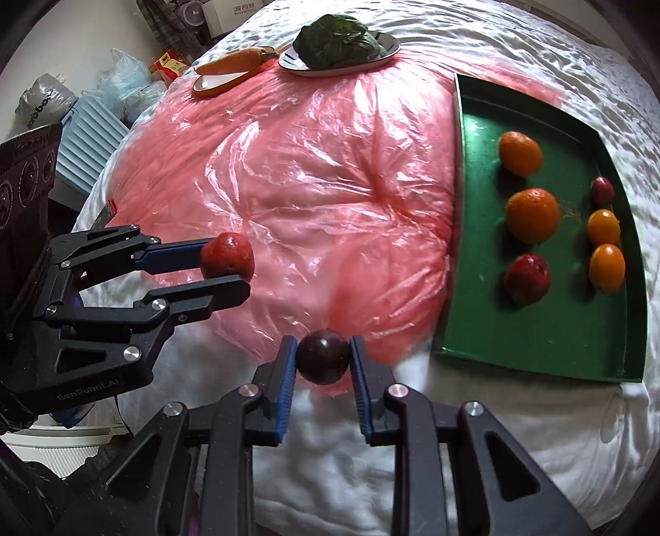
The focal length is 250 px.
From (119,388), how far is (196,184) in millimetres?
216

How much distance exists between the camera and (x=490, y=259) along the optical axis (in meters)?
0.156

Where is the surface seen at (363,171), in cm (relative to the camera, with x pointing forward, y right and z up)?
(19.6, 3.4, 8.7)

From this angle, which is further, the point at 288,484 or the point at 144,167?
the point at 144,167

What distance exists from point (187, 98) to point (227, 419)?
52.7 cm

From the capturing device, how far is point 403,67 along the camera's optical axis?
9.36 inches

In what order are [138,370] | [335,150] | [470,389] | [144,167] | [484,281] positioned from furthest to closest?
[144,167], [335,150], [484,281], [470,389], [138,370]

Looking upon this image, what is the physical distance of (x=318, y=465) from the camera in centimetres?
13.8

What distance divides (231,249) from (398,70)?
30.9cm

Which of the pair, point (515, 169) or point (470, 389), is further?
point (515, 169)

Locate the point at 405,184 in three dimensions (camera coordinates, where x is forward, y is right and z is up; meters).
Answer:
(0.179, 0.063, 0.070)

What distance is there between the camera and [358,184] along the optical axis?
19.5cm

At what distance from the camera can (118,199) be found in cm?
31.3

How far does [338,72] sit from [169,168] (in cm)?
26.0

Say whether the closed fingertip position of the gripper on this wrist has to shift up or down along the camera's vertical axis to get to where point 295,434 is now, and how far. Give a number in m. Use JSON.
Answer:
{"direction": "down", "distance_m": 0.070}

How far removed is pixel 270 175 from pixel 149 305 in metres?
0.159

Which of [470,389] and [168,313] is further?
[470,389]

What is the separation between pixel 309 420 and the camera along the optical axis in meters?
0.148

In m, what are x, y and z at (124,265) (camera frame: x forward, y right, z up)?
(0.122, -0.123, 0.007)

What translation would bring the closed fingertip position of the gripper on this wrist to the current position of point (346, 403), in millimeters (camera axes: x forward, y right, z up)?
(18, 14, -44)

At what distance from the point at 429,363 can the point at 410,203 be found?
0.113 metres

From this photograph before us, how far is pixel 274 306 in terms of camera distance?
0.163 m

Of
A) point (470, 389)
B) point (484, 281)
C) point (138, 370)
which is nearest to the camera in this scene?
point (138, 370)

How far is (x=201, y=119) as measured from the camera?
0.305 metres

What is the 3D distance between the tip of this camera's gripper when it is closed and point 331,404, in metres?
0.050

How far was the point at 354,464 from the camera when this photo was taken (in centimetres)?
13.4

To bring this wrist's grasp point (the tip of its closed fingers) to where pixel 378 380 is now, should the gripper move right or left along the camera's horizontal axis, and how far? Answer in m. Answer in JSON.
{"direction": "right", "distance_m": 0.019}
